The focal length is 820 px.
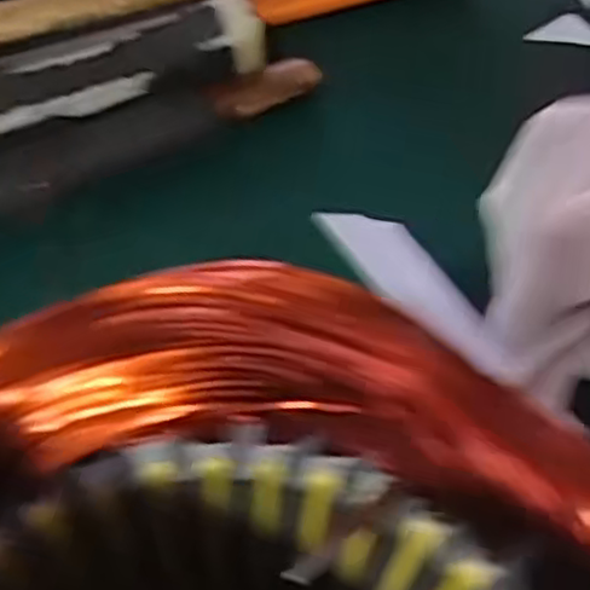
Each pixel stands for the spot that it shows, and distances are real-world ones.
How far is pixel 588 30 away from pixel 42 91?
252mm

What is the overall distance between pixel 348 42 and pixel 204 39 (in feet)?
0.226

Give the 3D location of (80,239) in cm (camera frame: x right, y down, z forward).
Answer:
(-8.8, -2.3, 34.0)

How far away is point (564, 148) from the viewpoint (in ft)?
0.705

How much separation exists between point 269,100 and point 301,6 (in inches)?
2.47

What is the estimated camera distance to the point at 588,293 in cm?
17.6

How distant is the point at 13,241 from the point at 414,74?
189 millimetres

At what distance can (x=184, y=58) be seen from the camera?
1.134ft

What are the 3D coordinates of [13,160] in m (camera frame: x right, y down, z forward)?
(-0.113, -0.054, 0.331)

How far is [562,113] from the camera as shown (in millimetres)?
229

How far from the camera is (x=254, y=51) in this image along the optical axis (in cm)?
35.2

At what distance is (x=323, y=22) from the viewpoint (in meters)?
0.379

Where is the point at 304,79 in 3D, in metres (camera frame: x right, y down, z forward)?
(0.004, -0.095, 0.353)

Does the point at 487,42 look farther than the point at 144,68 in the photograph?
Yes

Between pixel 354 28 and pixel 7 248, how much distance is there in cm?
18.5

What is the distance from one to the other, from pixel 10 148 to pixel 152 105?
60 millimetres

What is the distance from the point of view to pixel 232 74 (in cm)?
35.1

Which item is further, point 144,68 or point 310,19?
point 310,19

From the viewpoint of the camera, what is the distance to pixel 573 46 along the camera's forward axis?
14.92 inches

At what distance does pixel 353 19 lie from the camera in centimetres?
38.0
